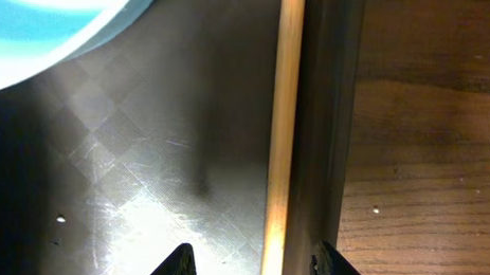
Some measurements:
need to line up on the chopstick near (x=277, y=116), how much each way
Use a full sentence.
Before approaching the chopstick near (x=277, y=116), the arm must first move 0.9 centimeters right and 3.5 centimeters up.

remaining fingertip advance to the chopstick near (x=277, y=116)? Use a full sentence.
Ignoring sideways offset, the chopstick near (x=277, y=116) is ahead of the fingertips along the gripper's axis by 3.0 centimeters.

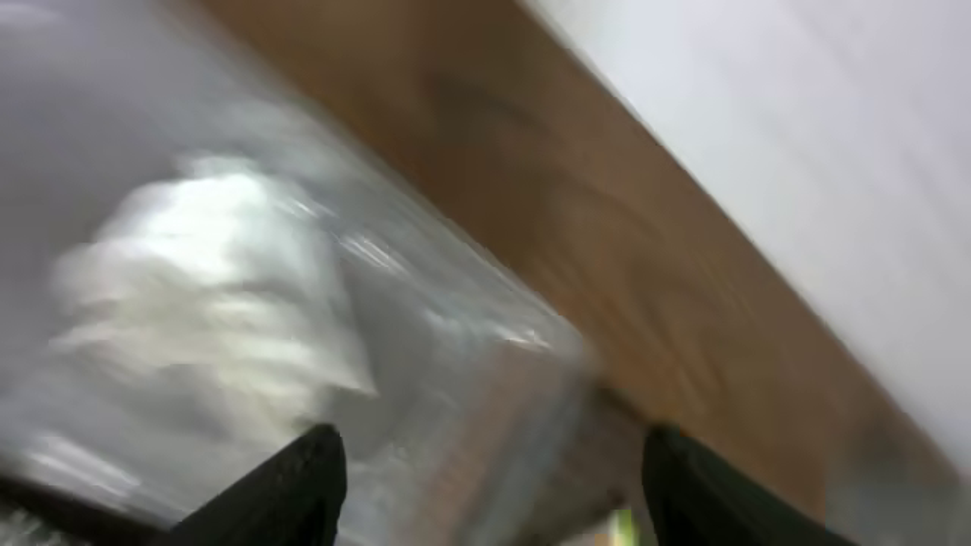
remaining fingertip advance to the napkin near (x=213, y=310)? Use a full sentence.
Ignoring sideways offset, the napkin near (x=213, y=310) is ahead of the fingertips along the gripper's axis by 14.6 centimeters.

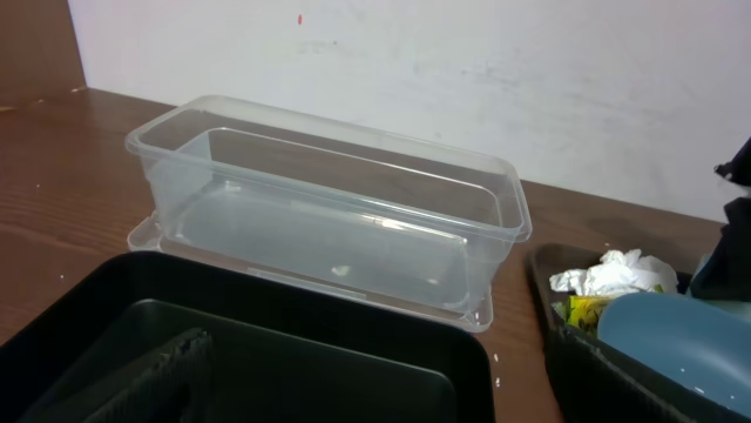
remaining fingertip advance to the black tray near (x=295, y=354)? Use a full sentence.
Ignoring sideways offset, the black tray near (x=295, y=354) is ahead of the fingertips along the gripper's axis by 13.1 centimeters.

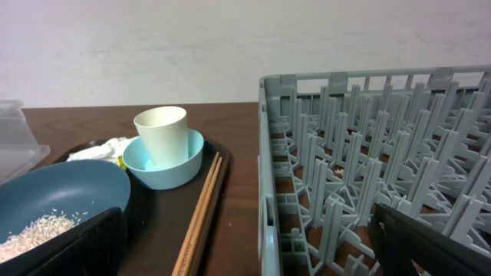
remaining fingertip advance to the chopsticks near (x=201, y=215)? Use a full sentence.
Ignoring sideways offset, the chopsticks near (x=201, y=215) are ahead of the fingertips along the gripper's axis by 16.9 centimeters.

